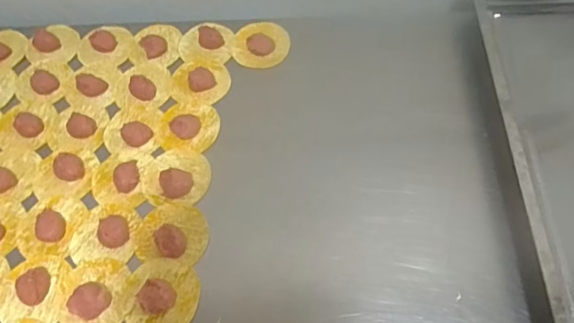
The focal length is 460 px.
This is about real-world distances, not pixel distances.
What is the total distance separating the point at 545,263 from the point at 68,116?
57.9 cm

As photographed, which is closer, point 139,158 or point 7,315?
point 7,315

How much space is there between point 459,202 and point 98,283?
418 mm

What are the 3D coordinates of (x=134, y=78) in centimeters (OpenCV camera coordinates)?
(-20.3, -11.0, 61.4)

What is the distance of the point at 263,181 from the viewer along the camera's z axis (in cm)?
56.8

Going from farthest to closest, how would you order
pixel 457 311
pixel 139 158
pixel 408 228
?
pixel 139 158 > pixel 408 228 > pixel 457 311

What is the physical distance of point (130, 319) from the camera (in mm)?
484

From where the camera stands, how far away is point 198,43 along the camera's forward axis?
0.662m

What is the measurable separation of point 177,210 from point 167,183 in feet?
0.112

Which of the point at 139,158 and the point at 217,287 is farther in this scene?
the point at 139,158

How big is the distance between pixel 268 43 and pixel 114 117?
0.759 ft

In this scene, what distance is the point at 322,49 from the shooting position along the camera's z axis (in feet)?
2.150

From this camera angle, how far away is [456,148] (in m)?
0.583

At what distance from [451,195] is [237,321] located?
0.933 feet

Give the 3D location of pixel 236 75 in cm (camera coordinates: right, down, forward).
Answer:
(-7.0, -11.9, 63.6)

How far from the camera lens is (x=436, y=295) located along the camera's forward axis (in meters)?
0.482

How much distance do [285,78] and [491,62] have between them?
260 mm

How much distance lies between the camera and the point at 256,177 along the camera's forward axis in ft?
1.874

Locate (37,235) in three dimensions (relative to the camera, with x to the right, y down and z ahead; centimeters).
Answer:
(-28.4, 8.4, 52.6)

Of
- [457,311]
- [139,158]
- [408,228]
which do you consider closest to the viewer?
[457,311]

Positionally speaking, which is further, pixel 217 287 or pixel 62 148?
pixel 62 148

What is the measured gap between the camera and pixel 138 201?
1.816 ft

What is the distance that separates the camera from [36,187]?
564mm
